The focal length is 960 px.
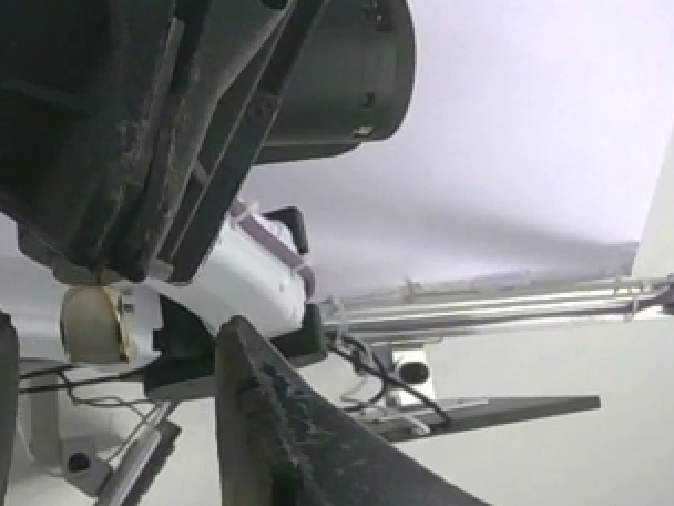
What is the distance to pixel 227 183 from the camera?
224 millimetres

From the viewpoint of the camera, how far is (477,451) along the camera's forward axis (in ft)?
3.98

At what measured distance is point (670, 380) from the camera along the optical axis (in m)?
1.26

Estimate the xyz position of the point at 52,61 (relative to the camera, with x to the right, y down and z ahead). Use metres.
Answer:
(-0.061, -0.041, 0.198)

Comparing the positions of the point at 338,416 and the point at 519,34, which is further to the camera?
the point at 519,34

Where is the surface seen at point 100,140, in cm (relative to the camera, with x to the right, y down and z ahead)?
(-3.8, -1.8, 15.1)

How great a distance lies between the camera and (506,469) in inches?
49.26

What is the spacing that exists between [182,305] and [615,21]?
20.43 inches

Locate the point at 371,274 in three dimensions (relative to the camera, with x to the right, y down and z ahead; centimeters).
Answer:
(2.8, 1.9, 93.9)

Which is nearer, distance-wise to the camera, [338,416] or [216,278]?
[338,416]

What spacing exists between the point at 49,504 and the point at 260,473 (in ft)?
3.60

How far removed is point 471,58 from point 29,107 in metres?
0.68

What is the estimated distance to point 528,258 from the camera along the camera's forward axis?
988 millimetres

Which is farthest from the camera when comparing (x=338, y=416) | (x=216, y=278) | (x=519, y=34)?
(x=519, y=34)

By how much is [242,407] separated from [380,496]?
2.9 cm

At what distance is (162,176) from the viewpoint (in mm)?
143

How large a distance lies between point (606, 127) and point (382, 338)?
0.916 ft

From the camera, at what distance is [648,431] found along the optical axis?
1.30m

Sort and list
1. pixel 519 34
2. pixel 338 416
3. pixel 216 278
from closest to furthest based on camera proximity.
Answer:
1. pixel 338 416
2. pixel 216 278
3. pixel 519 34

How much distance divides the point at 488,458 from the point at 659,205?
1.176ft

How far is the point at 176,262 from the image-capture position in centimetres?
21.8

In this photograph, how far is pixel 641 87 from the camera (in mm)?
909
